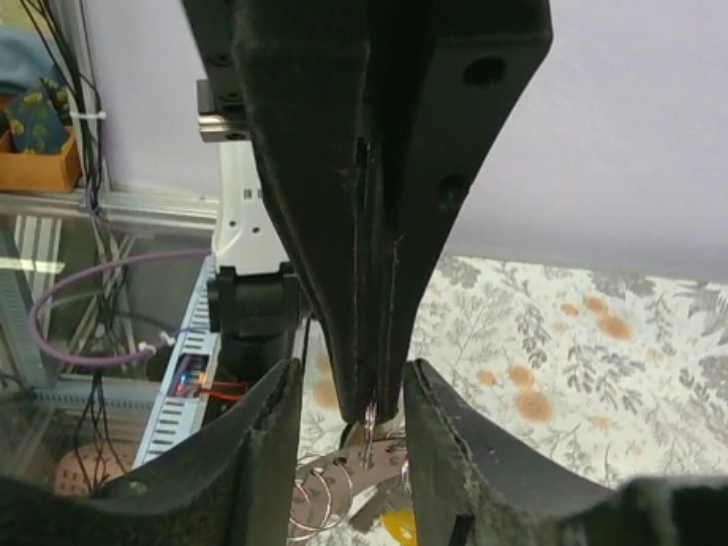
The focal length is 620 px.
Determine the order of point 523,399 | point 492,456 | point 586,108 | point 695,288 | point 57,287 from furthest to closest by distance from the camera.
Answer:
point 695,288 > point 586,108 > point 57,287 > point 523,399 > point 492,456

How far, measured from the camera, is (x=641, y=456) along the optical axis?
58.4 cm

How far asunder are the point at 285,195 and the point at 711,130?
0.793 meters

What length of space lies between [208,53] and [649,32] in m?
0.715

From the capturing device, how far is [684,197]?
82.5 cm

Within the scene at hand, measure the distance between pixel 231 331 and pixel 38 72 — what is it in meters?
0.622

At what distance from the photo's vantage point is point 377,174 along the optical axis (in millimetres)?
135

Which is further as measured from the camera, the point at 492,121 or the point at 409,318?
the point at 409,318

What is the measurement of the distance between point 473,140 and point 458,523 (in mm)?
76

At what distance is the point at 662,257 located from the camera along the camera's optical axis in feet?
2.903

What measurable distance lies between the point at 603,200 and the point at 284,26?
31.79 inches

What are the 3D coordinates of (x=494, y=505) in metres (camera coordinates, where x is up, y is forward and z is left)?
(-0.024, 0.062, -0.013)

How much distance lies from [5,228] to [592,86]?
72.6 cm

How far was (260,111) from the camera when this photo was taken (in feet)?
0.359

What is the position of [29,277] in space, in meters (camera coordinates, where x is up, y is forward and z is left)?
(-0.005, 0.682, 0.373)

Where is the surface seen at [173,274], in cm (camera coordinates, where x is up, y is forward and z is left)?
(-0.2, 72.2, 22.3)

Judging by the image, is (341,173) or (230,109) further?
(230,109)

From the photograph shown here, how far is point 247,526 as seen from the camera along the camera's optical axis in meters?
0.077

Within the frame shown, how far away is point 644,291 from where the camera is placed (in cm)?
79.1

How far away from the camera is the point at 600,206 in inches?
32.92

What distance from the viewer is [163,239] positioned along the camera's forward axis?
30.95 inches

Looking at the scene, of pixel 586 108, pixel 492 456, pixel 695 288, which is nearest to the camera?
pixel 492 456

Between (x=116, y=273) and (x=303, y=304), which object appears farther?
(x=116, y=273)
